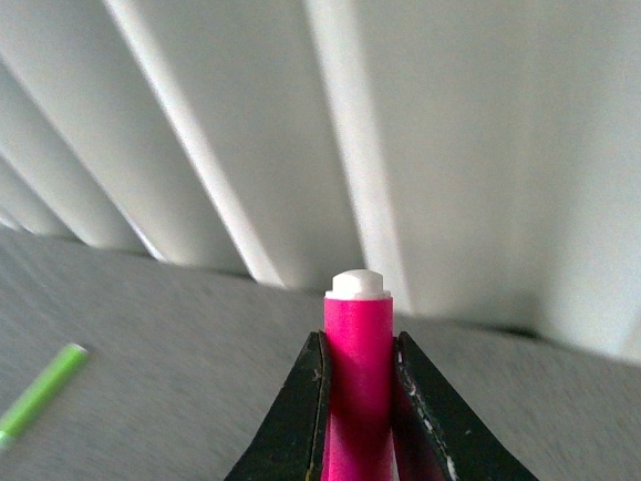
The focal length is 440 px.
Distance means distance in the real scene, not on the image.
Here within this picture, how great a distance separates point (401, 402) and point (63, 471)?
0.527 m

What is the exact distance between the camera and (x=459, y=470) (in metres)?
0.061

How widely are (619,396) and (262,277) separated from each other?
36.7 centimetres

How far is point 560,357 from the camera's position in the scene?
1.353ft

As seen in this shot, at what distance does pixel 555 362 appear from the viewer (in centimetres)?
41.1

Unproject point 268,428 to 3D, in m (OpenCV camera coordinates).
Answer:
(-0.008, 0.029, 0.068)

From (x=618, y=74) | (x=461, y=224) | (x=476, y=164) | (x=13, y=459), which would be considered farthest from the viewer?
(x=13, y=459)

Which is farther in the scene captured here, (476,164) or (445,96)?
(476,164)

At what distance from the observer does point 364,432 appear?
8.9 centimetres

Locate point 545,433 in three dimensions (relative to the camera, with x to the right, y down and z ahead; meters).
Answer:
(0.190, 0.164, 0.371)

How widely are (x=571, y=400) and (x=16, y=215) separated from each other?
2.581 ft

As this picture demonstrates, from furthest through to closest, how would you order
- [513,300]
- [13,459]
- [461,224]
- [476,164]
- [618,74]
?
1. [13,459]
2. [513,300]
3. [461,224]
4. [476,164]
5. [618,74]

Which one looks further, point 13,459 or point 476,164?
point 13,459

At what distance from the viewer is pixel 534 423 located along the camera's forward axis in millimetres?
379

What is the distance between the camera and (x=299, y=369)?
82mm

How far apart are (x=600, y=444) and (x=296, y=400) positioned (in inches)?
15.29

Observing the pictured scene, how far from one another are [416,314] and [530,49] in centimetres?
27.1

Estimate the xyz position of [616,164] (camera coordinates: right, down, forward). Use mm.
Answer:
(190, -49, 286)

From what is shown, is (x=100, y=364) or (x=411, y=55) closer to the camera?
(x=411, y=55)

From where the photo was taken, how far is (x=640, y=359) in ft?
1.196

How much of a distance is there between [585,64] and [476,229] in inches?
5.27

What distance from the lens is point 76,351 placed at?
0.576 metres

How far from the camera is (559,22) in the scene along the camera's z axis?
0.245 meters
